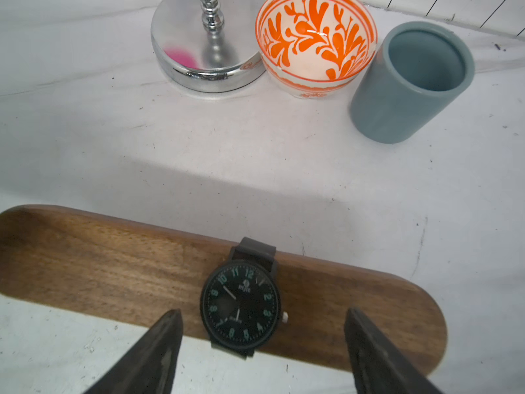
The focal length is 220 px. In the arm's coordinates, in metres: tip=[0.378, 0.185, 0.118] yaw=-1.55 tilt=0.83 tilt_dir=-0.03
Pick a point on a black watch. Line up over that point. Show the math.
Black watch: pixel (240, 303)
Where the gripper would land: (261, 318)
Gap right in the picture ≈ -0.011 m
Gap up in the picture ≈ 0.006 m
Picture right, in the arm's axes = (cos(yaw), sin(yaw)) = (cos(-1.55), sin(-1.55)) = (0.021, -1.000)
Picture up, in the arm's axes = (-sin(yaw), cos(yaw)) = (1.000, 0.021)
Move = gap right · picture right + gap up · picture up = -0.011 · (0.021, -1.000) + 0.006 · (1.000, 0.021) = (0.006, 0.011) m
Goal = tip + move = (0.378, 0.185) + (0.006, 0.011) = (0.384, 0.196) m
Distance to move = √(0.006² + 0.011²) = 0.013 m
Lined up to begin with (within 0.02 m)? 0.013 < 0.02, so yes
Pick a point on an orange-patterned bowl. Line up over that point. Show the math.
Orange-patterned bowl: pixel (316, 44)
Where the gripper would land: (261, 318)
Gap right in the picture ≈ 0.063 m
Gap up in the picture ≈ 0.255 m
Picture right, in the arm's axes = (cos(yaw), sin(yaw)) = (cos(-1.55), sin(-1.55)) = (0.021, -1.000)
Picture up, in the arm's axes = (-sin(yaw), cos(yaw)) = (1.000, 0.021)
Move = gap right · picture right + gap up · picture up = 0.063 · (0.021, -1.000) + 0.255 · (1.000, 0.021) = (0.256, -0.058) m
Goal = tip + move = (0.378, 0.185) + (0.256, -0.058) = (0.634, 0.127) m
Distance to move = √(0.256² + (-0.058)²) = 0.262 m
Lined up to begin with (within 0.02 m)? 0.262 ≥ 0.02, so no
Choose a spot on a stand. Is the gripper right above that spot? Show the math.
Stand: pixel (92, 269)
Where the gripper would land: (261, 318)
Gap right in the picture ≈ -0.093 m
Gap up in the picture ≈ 0.021 m
Picture right, in the arm's axes = (cos(yaw), sin(yaw)) = (cos(-1.55), sin(-1.55)) = (0.021, -1.000)
Picture up, in the arm's axes = (-sin(yaw), cos(yaw)) = (1.000, 0.021)
Move = gap right · picture right + gap up · picture up = -0.093 · (0.021, -1.000) + 0.021 · (1.000, 0.021) = (0.019, 0.093) m
Goal = tip + move = (0.378, 0.185) + (0.019, 0.093) = (0.397, 0.278) m
Distance to move = √(0.019² + 0.093²) = 0.095 m
Lined up (within 0.02 m)? 0.095 ≥ 0.02, so no
